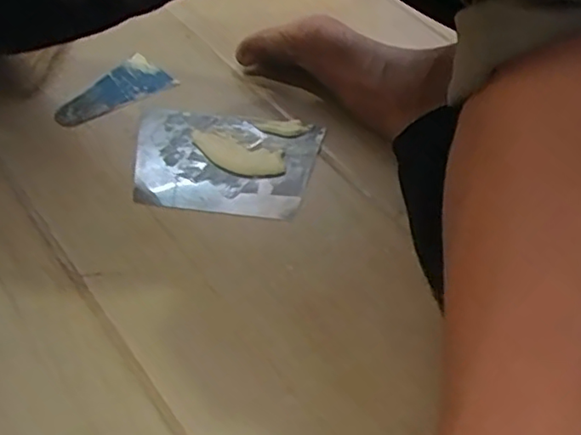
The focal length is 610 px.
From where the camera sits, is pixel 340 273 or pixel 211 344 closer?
pixel 211 344

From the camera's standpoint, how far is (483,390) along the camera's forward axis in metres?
0.209

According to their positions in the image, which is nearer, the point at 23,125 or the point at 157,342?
the point at 157,342

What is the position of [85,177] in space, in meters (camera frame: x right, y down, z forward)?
(-0.144, -0.028, 0.429)

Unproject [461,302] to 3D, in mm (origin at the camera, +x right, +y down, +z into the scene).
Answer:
(64, 32, 229)

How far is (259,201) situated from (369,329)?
0.120 metres

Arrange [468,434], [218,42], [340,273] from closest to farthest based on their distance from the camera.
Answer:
[468,434]
[340,273]
[218,42]

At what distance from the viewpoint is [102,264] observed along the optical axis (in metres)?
0.386

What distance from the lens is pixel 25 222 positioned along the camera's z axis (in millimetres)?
398

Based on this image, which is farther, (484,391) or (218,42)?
(218,42)

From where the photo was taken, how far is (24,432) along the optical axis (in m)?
0.318

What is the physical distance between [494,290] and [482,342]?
1.9 centimetres

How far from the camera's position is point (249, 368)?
1.164 ft

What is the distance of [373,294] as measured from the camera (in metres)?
0.393

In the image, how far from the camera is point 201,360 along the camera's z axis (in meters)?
0.356

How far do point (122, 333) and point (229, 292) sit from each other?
0.069 m

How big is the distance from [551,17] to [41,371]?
30.8cm

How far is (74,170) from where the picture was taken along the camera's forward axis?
429 mm

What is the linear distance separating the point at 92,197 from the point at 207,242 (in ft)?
0.283

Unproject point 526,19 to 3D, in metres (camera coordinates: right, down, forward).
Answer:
(0.088, -0.073, 0.227)

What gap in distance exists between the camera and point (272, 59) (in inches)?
19.93

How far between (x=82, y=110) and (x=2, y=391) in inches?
8.76

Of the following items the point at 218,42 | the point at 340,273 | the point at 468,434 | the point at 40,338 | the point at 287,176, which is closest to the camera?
the point at 468,434
